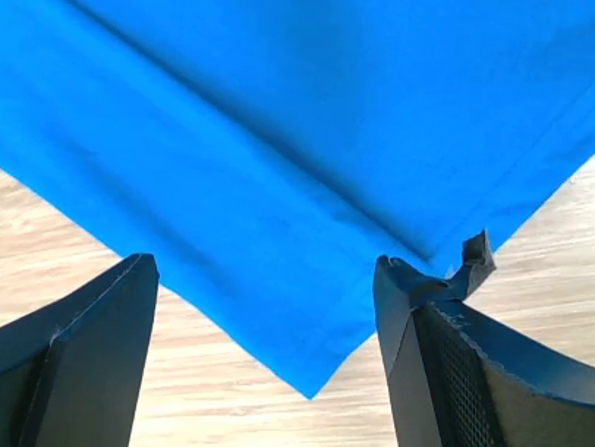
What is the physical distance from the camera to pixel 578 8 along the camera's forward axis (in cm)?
20.3

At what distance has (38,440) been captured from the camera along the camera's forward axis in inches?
3.01

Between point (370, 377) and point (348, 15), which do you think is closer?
point (348, 15)

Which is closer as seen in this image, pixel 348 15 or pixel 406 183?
pixel 348 15

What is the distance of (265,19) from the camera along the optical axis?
0.228 meters

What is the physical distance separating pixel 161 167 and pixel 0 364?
198 mm

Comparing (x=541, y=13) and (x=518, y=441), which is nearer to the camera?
(x=518, y=441)

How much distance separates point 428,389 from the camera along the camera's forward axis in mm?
104

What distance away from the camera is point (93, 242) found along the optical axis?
0.945 feet

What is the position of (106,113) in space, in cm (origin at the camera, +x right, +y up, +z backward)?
(-8.8, 5.1, -25.8)

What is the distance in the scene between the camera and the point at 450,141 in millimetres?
232

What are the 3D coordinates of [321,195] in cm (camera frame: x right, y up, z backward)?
(1.0, 1.2, -25.1)

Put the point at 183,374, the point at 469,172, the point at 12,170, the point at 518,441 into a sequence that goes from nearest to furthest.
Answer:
the point at 518,441, the point at 469,172, the point at 12,170, the point at 183,374

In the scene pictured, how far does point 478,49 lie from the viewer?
216 mm

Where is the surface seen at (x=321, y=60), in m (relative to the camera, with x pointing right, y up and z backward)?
(0.010, 0.066, -0.230)

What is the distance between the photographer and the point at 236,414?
1.024 ft

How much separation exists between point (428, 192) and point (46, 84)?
0.180m

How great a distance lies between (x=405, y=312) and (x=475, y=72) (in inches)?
5.15

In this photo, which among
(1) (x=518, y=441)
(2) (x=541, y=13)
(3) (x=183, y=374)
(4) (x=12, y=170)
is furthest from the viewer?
(3) (x=183, y=374)

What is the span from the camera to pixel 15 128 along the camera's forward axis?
27.0cm

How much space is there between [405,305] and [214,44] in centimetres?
15.7

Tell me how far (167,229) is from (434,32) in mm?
148

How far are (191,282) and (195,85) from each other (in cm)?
9.5
